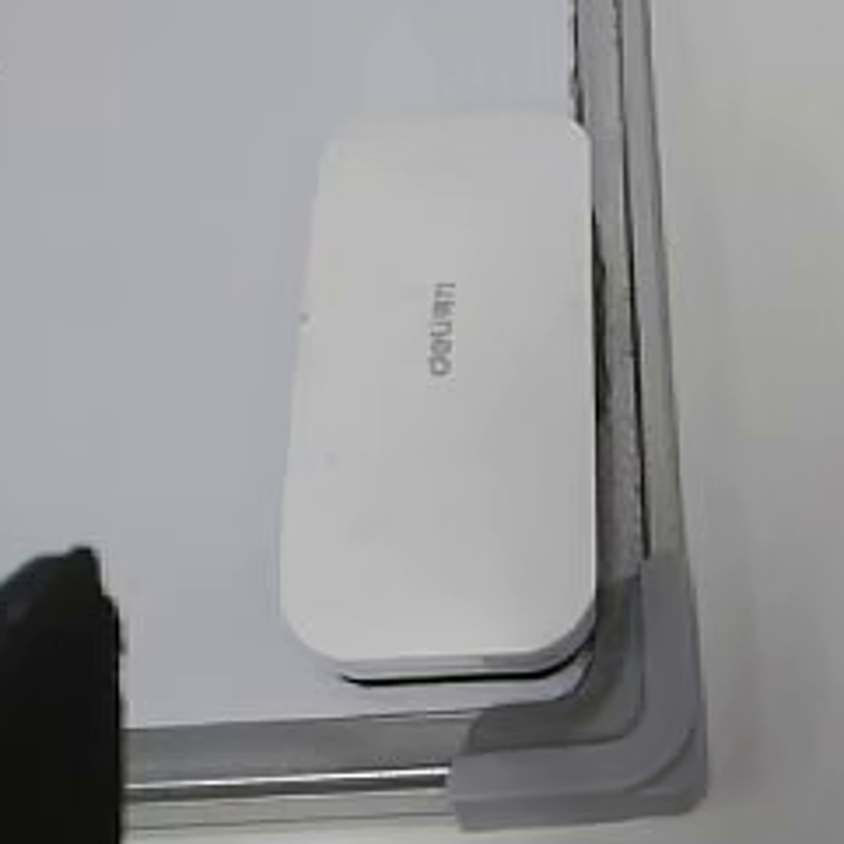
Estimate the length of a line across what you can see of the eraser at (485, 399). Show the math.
Real size ≈ 6.1 cm
Opposite edges: (292, 399), (593, 399)
Apparent size = 593 - 292 = 301 px
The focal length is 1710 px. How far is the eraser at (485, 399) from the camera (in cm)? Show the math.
Depth = focal length * real size / apparent size = 1710 * 6.1 / 301 = 34.7 cm
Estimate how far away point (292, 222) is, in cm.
40.7
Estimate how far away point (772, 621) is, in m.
0.345
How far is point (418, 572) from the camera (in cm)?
32.0
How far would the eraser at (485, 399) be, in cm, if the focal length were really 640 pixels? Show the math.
Depth = focal length * real size / apparent size = 640 * 6.1 / 301 = 13.0 cm
